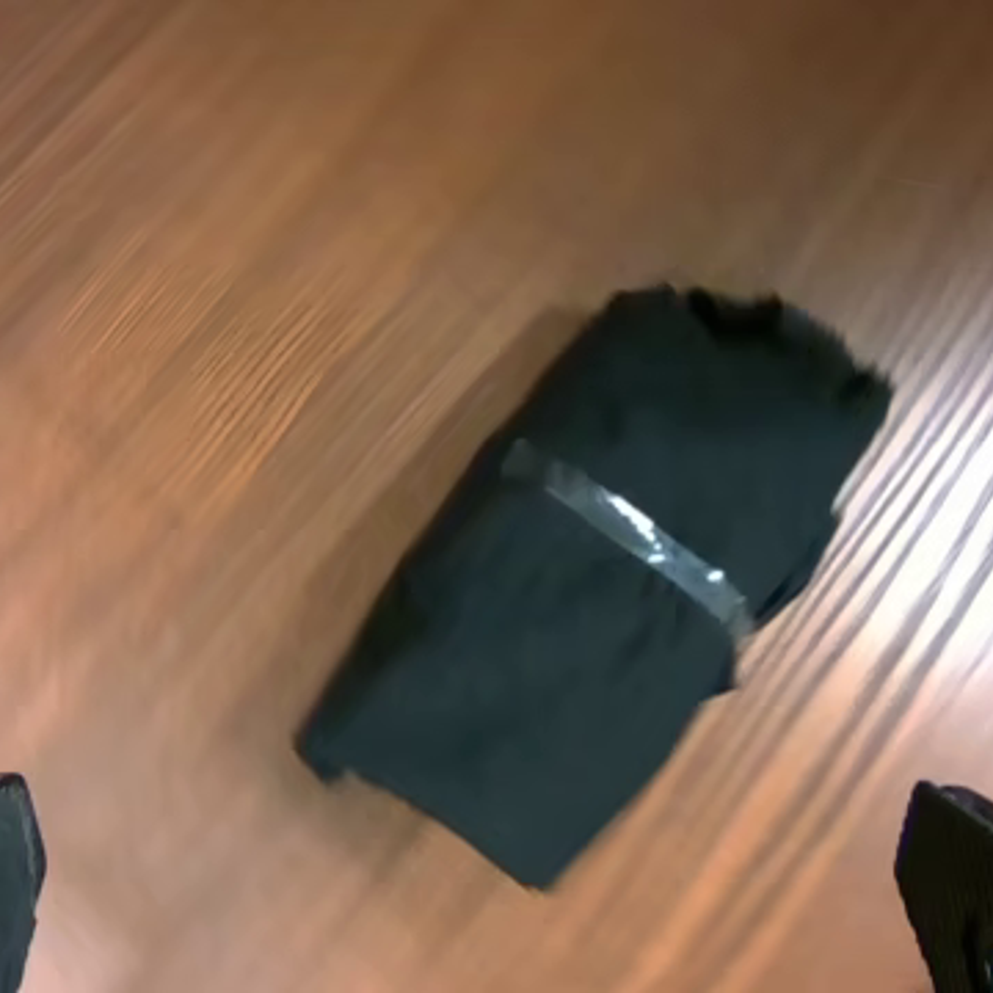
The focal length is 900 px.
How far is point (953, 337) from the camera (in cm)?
37.6
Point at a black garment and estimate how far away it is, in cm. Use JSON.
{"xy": [533, 671], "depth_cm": 28.9}
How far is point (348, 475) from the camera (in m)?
0.343
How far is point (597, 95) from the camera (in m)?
0.370
